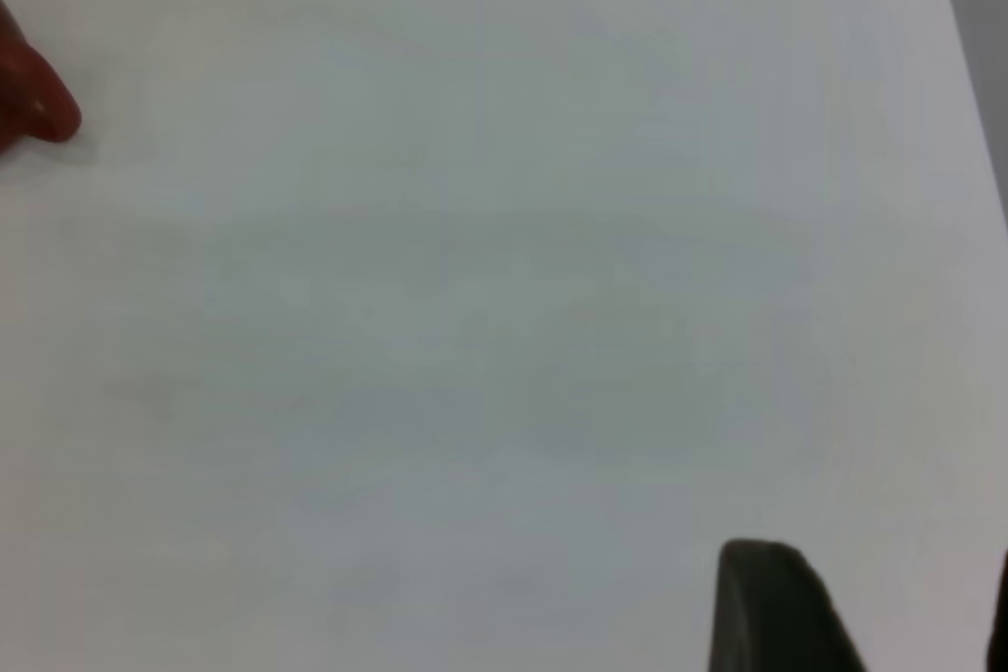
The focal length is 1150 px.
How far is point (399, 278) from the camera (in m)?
0.55
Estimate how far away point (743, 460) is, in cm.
50.1
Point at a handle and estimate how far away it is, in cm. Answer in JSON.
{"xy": [50, 118], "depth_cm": 55.6}
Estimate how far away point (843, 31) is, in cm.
62.0
